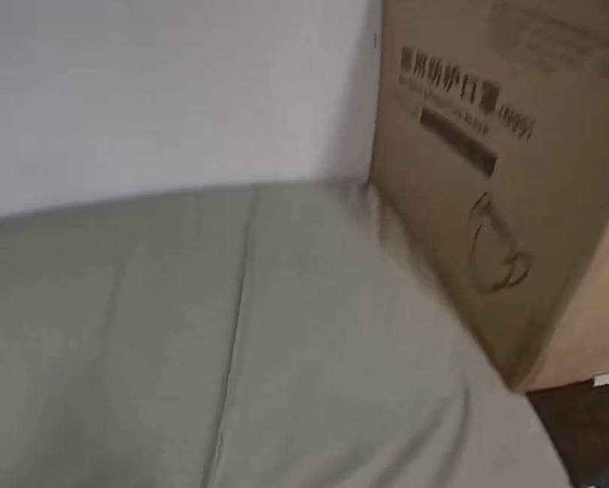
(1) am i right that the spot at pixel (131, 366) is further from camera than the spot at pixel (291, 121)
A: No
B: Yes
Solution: A
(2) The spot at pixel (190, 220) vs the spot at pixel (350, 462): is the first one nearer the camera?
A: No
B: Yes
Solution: A
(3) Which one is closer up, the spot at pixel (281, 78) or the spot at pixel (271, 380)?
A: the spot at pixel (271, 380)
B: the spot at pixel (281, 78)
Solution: A
